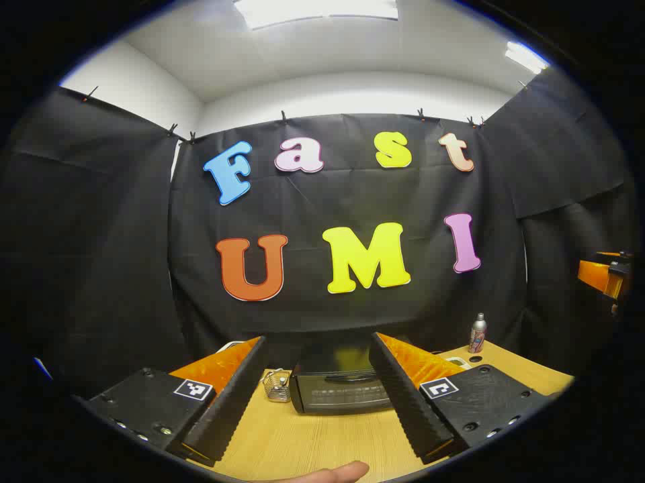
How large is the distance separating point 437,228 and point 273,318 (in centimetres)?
79.0

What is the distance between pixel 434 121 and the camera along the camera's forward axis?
922 millimetres

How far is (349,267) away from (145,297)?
0.844 metres

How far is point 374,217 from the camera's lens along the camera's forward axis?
86.7cm

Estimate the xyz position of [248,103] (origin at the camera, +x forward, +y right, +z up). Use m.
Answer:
(1.240, -0.550, 1.194)

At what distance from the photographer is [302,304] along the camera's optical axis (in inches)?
31.10

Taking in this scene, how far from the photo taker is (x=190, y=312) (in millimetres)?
791

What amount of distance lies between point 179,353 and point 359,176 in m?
1.214

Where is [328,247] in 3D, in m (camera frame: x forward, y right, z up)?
(0.838, 0.022, -0.028)

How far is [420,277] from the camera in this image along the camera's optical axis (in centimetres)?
77.8

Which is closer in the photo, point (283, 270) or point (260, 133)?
point (283, 270)

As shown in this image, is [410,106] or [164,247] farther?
[410,106]

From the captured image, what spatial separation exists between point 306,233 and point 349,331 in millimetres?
470

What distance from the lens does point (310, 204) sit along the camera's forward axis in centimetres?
89.5

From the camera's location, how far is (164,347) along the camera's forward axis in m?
0.612

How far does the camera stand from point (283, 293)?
804 mm

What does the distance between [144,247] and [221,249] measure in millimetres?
353

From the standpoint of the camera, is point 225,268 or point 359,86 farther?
point 359,86

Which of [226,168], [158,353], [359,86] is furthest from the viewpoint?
[359,86]

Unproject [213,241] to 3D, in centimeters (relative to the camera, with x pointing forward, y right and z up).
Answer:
(85.8, -47.9, 0.4)

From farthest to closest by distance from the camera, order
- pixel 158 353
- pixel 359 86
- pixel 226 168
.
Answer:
pixel 359 86
pixel 226 168
pixel 158 353

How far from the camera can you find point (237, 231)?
87.5 cm

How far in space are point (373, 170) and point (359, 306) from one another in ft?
2.184
